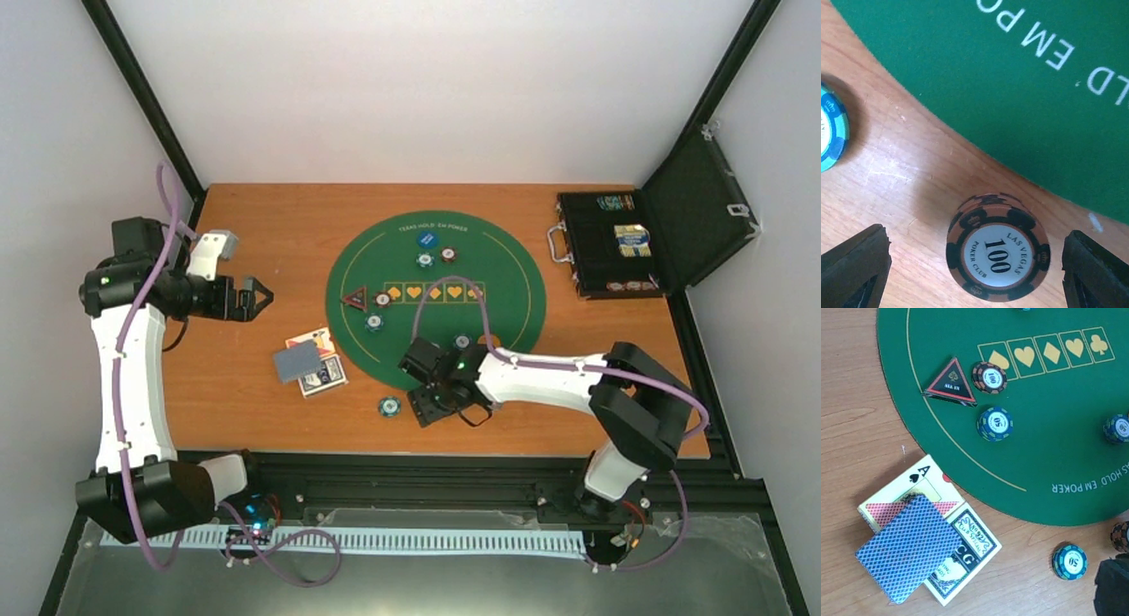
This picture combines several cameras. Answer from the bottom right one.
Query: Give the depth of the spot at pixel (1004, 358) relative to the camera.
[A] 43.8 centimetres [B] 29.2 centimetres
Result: [A] 43.8 centimetres
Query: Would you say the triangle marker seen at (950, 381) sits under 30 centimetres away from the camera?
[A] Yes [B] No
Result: [B] No
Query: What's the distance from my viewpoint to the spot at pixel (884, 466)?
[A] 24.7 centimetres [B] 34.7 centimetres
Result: [B] 34.7 centimetres
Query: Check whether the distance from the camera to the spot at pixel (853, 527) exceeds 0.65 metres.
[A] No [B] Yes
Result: [A] No
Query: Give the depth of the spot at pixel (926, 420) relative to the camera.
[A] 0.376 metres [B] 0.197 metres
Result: [A] 0.376 metres
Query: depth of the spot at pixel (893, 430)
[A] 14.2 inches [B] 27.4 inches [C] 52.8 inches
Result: [A] 14.2 inches
